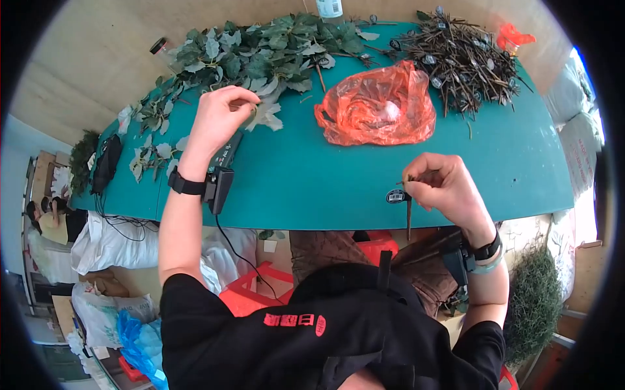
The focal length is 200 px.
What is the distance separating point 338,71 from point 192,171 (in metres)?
0.36

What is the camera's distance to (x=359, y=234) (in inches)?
33.43

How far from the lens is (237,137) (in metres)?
0.39

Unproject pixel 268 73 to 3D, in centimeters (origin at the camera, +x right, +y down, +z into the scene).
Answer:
(-7.2, -25.0, 34.8)

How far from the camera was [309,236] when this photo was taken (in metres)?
0.55

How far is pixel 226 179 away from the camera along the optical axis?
0.906ft

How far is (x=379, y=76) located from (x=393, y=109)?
0.237 ft

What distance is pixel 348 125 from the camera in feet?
1.10

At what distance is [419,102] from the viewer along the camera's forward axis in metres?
0.29

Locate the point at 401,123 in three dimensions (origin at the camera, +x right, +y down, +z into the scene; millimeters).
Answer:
(179, -133, 320)

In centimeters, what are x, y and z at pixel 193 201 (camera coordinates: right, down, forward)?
(-16.0, 0.9, 25.8)

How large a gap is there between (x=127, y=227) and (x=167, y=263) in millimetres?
1167

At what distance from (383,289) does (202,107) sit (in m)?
0.44

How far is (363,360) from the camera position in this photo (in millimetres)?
147

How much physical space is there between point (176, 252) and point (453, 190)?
372mm

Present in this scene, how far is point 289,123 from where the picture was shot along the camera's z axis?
37.7 cm

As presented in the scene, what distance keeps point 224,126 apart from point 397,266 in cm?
55.0

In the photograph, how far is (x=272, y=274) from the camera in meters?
1.05
